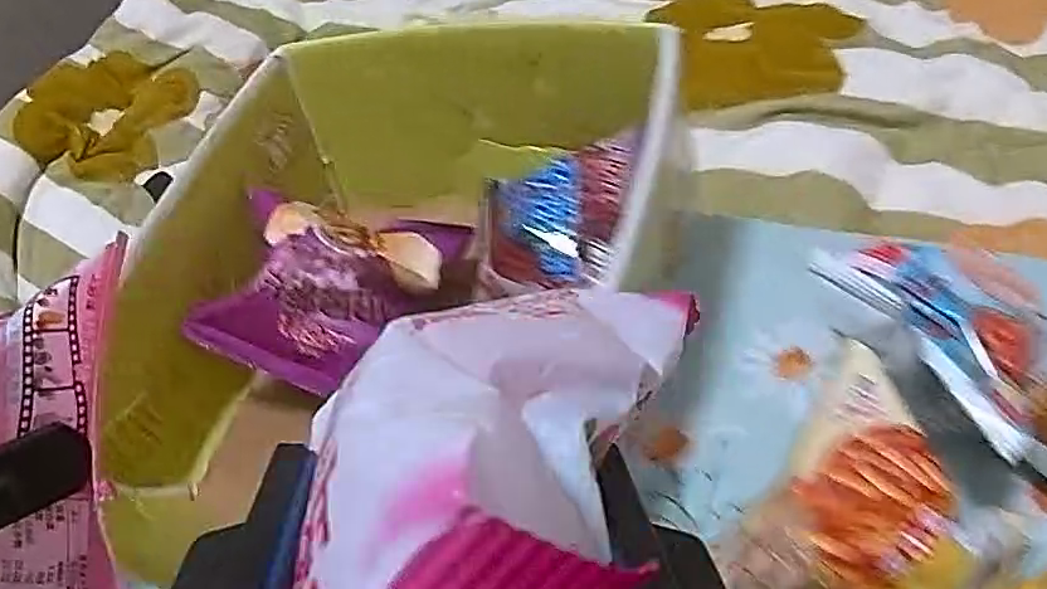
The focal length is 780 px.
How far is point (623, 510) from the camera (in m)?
0.09
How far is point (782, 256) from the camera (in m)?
0.39
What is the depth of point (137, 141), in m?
1.05
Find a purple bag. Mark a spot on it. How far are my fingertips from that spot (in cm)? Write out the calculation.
Where the fingertips would meet: at (446, 485), depth: about 12.9 cm
Purple bag: at (336, 280), depth: about 37.8 cm
Forward = object depth - fingertip depth = 37.8 - 12.9 = 24.9 cm
Right of the fingertips: about -5.2 cm
Down from the fingertips: about -3.3 cm
Total distance = sqrt(forward^2 + right^2 + down^2) = sqrt(24.9^2 + (-5.2)^2 + (-3.3)^2) = 25.7 cm
